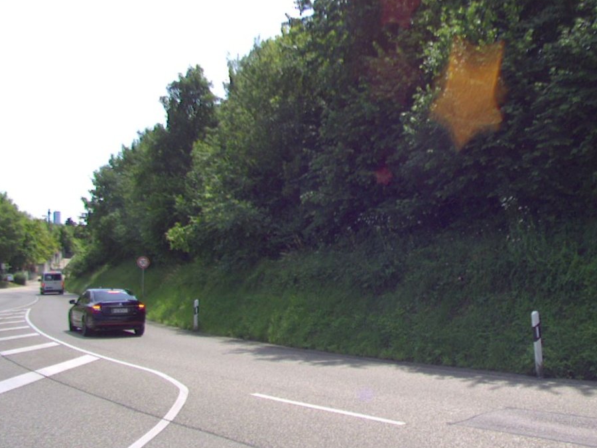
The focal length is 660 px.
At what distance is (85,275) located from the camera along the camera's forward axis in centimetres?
8157

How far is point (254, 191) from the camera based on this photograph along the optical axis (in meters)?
25.3

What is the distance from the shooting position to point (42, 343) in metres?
21.2

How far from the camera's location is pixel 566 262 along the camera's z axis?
12.4 m

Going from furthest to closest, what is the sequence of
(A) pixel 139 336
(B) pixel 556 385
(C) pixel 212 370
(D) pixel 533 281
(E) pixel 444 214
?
1. (A) pixel 139 336
2. (E) pixel 444 214
3. (C) pixel 212 370
4. (D) pixel 533 281
5. (B) pixel 556 385

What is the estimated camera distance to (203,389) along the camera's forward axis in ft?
35.5

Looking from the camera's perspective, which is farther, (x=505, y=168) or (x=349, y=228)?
(x=349, y=228)

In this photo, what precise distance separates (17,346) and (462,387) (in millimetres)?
14453

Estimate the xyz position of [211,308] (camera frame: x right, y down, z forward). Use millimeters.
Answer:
(-3178, 3088, 25004)

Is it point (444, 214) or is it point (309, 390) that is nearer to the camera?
point (309, 390)

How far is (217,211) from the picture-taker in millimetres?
26832

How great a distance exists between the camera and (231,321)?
22.4 meters

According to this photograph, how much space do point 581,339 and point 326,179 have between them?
1109 centimetres

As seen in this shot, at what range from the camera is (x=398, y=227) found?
18043 mm

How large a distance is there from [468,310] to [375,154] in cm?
530

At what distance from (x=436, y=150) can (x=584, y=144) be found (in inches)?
137

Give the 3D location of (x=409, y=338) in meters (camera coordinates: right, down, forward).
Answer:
(2.48, 2.47, 14.42)

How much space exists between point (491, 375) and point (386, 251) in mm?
6703

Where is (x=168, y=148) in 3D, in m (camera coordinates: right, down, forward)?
(-7.40, -4.16, 39.64)

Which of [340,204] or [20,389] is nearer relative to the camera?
[20,389]

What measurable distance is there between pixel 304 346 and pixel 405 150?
565 centimetres

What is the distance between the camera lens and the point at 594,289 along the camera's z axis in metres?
11.7

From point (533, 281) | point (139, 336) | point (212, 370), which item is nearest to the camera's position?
point (533, 281)
